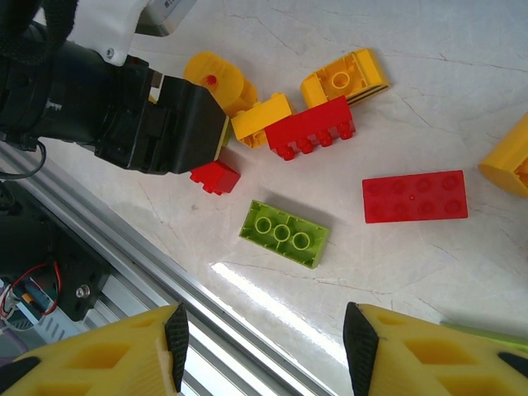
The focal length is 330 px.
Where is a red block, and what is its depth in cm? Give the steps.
Location: (426, 195)
Opposite edges: (413, 175), (416, 219)
Span in the image = sqrt((416 - 413)**2 + (219 - 175)**2) = 44 px
Real span ~ 3.0 cm
Distance = focal length * real span / span in the image = 330 * 3.0 / 44 = 22.5 cm
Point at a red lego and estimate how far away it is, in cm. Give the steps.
Location: (219, 179)
Opposite edges: (205, 190), (222, 163)
Span in the image = sqrt((222 - 205)**2 + (190 - 163)**2) = 32 px
Real span ~ 2.6 cm
Distance = focal length * real span / span in the image = 330 * 2.6 / 32 = 26.8 cm
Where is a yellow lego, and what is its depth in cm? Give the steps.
Location: (356, 77)
Opposite edges: (305, 100), (379, 65)
Span in the image = sqrt((379 - 305)**2 + (100 - 65)**2) = 82 px
Real span ~ 5.9 cm
Distance = focal length * real span / span in the image = 330 * 5.9 / 82 = 23.7 cm
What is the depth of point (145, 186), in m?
0.324
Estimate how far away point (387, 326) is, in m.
0.074
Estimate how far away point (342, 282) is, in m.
0.247
